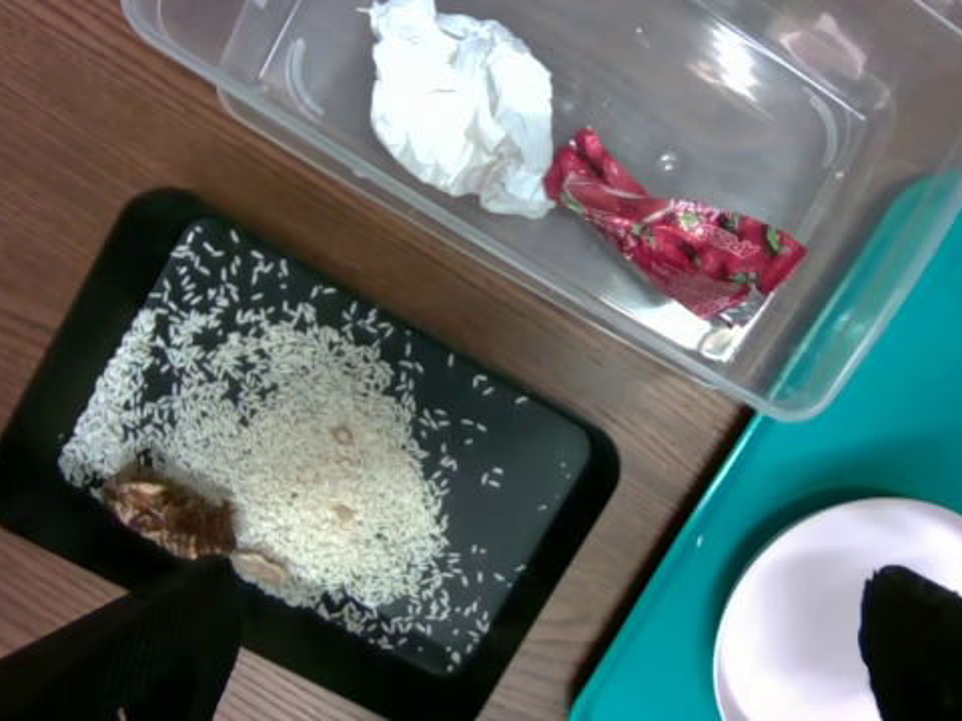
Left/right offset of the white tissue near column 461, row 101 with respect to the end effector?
4.4 cm to the left
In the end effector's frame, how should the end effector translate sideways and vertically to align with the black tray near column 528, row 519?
1.6 cm to the left; 16.8 cm down
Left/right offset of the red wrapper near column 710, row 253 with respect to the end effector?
7.3 cm to the right
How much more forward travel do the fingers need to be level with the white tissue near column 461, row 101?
25.7 cm
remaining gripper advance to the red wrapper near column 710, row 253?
22.9 cm
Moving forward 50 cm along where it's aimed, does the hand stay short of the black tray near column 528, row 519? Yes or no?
No
